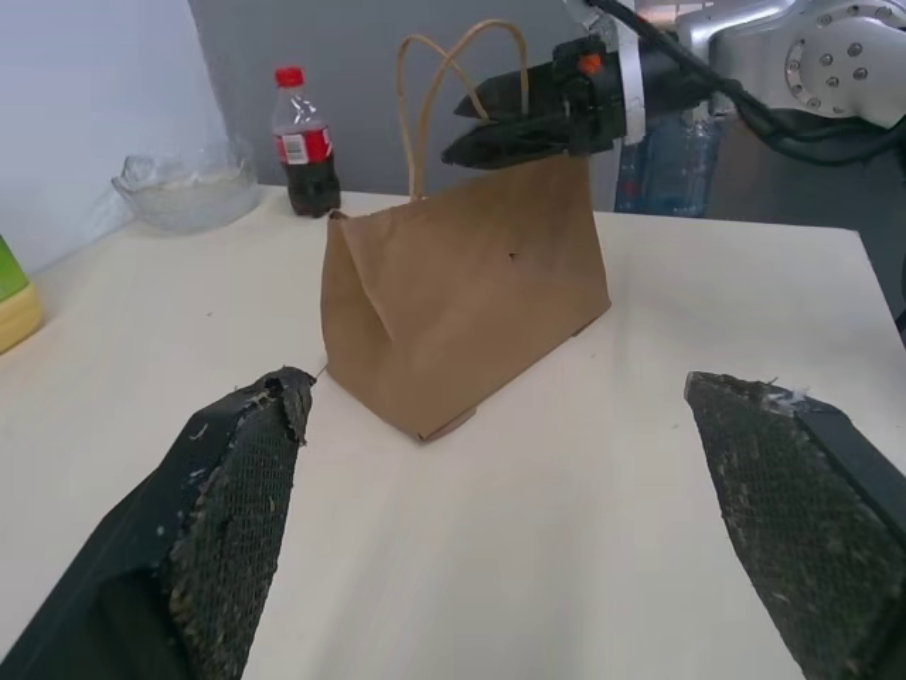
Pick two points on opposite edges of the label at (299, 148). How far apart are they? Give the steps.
Physical size ≈ 5.6 cm
Edges: (278, 151), (329, 144)
Size in pixels = √((329 − 278)² + (151 − 144)²) = 51 px
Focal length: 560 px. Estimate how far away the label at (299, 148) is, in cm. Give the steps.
Depth = focal length × physical size / size in pixels = 560 × 5.6 / 51 = 61.5 cm
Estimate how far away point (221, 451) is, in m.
0.07
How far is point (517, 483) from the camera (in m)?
0.32
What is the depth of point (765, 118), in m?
0.29
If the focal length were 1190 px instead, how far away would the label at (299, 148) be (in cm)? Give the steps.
Depth = focal length × physical size / size in pixels = 1190 × 5.6 / 51 = 130.7 cm
